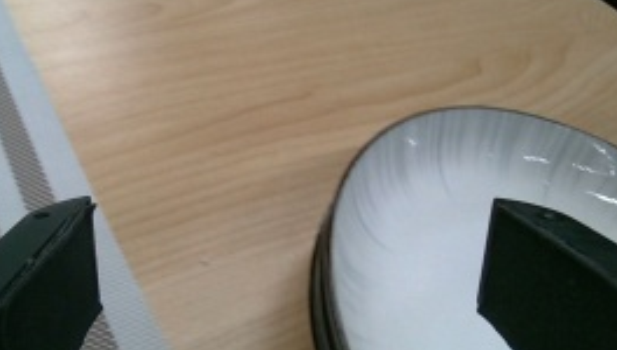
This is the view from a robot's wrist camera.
does the plate near (454, 269) sit closer to the lens than the surface at (538, 43) does
Yep.
So is the surface at (38, 288) further from the camera than 4 centimeters, would you say?
Yep.
how far away is the surface at (389, 204) from the camera in this shot
Tell me briefly.
Depth: 19.1 centimeters.
In terms of depth, which comes first from the camera: the surface at (304, 73) or the surface at (5, 120)? Tell me briefly.
The surface at (5, 120) is nearer.
Quick one: depth of the surface at (155, 288)? Tell me briefly.
It's 17.6 centimeters away.
Quick one: depth of the surface at (508, 243)? Tell me briefly.
Somewhere near 9.5 centimeters.
Estimate the true distance between the surface at (538, 43) and the plate near (454, 269). Tell me briefly.
Estimated: 25.6 centimeters.
